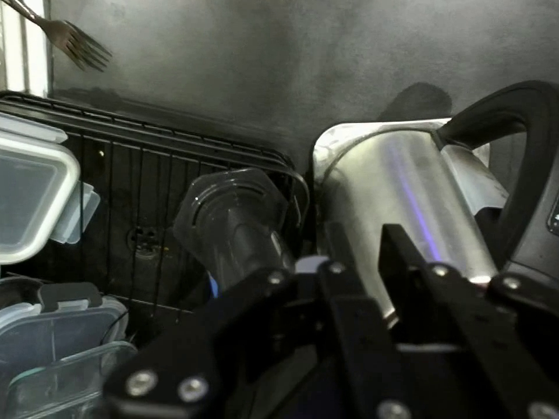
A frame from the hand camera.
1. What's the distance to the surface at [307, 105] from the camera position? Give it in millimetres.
404 millimeters or so.
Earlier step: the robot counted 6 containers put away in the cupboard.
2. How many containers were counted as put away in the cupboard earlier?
6 containers
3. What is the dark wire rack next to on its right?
The rack is next to a silver kettle with a black handle.
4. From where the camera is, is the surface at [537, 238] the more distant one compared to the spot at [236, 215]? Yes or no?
No
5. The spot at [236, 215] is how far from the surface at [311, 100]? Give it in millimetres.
About 138 millimeters.
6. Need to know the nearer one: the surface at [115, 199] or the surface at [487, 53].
The surface at [487, 53] is closer.
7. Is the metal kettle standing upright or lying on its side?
The kettle is lying on its side.
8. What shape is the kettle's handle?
Curved, like an arch
